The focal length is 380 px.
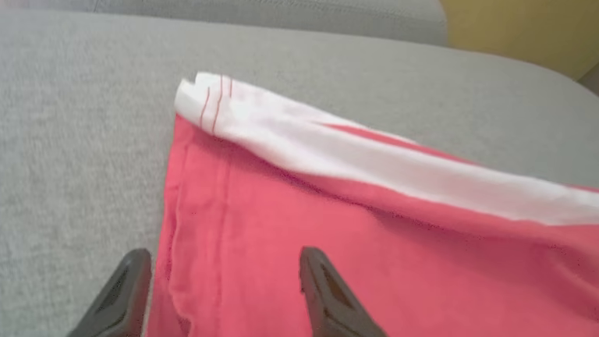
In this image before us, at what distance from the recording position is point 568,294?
0.180 metres

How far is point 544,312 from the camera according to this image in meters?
0.171

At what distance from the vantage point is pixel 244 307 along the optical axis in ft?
0.378

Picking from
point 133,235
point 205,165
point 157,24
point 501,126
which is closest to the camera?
point 133,235

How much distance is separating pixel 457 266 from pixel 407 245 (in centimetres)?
2.3

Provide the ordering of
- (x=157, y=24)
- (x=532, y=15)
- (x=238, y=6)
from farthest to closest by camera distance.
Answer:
1. (x=532, y=15)
2. (x=238, y=6)
3. (x=157, y=24)

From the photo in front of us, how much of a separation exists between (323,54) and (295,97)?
8.0 centimetres

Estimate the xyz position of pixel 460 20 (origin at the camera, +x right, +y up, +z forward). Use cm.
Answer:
(24.9, 23.0, 69.8)

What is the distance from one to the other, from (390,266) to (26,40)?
0.207m

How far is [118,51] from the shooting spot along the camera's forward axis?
0.205 metres

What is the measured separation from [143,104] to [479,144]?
0.711ft

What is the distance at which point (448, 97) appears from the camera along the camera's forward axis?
321 millimetres

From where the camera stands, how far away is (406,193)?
6.91 inches

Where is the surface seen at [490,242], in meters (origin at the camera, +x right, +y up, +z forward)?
(0.084, -0.034, 0.184)

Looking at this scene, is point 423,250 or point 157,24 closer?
point 423,250

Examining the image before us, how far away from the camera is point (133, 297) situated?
77 millimetres

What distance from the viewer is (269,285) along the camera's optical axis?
0.125m

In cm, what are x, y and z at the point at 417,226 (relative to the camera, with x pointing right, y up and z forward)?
(5.1, -2.6, 17.9)

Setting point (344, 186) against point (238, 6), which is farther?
point (238, 6)

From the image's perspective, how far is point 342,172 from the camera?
169 mm

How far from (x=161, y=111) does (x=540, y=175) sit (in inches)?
9.86

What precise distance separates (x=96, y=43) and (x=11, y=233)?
0.131 m

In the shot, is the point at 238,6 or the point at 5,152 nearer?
the point at 5,152
